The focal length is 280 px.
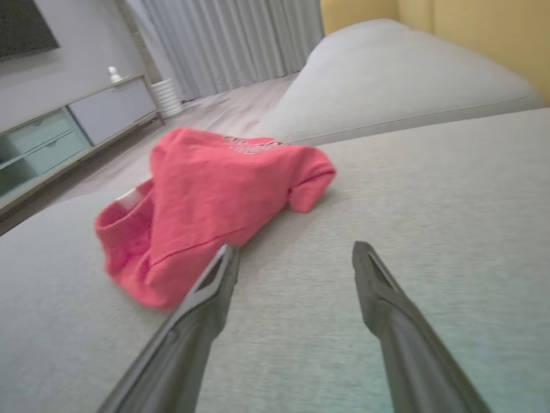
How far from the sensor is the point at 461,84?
496 millimetres

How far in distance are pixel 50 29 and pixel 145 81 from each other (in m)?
0.770

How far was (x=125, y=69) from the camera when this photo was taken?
9.990 ft

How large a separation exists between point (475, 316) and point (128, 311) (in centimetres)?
22.5

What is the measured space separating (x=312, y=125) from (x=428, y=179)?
0.363 m

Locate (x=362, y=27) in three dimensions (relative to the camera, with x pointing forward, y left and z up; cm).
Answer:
(175.6, -53.2, 108.4)

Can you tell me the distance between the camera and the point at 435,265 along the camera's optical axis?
0.523ft

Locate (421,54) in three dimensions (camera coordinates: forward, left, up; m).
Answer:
(0.701, -0.363, 0.378)

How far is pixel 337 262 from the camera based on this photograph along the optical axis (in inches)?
7.22

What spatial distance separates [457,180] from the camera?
8.58 inches

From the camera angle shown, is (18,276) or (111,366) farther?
(18,276)

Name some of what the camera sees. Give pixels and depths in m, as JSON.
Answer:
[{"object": "TV cabinet", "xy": [27, 144], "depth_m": 1.826}, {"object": "garment", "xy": [206, 206], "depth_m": 0.200}]

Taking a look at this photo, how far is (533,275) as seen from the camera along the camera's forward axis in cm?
13.6

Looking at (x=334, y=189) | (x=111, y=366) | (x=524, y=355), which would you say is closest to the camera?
(x=524, y=355)

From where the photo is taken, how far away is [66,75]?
2461mm

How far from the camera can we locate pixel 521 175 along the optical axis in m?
0.204

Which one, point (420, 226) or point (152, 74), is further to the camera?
point (152, 74)

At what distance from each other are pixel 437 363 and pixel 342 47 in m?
1.368
